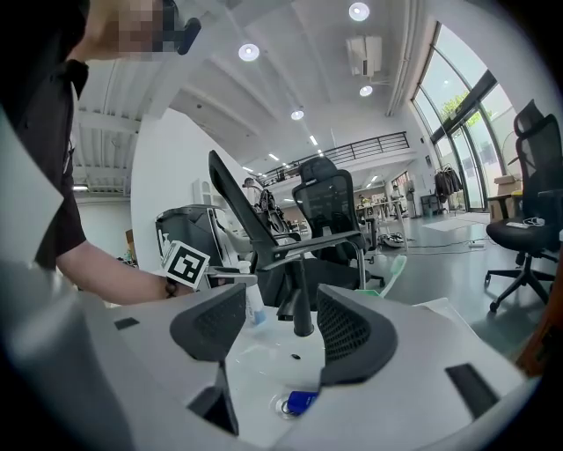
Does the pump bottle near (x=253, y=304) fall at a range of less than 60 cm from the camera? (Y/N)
Y
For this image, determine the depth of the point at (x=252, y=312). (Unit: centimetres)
The camera is 28.5 cm from the point at (x=252, y=312).
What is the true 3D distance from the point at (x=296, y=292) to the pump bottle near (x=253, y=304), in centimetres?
Around 13.3 cm.
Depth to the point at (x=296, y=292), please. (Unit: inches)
8.8 in from the camera.
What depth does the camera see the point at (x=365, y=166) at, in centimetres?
The camera is 458.4 cm from the point at (x=365, y=166).
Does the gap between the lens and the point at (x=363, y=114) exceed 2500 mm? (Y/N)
Y
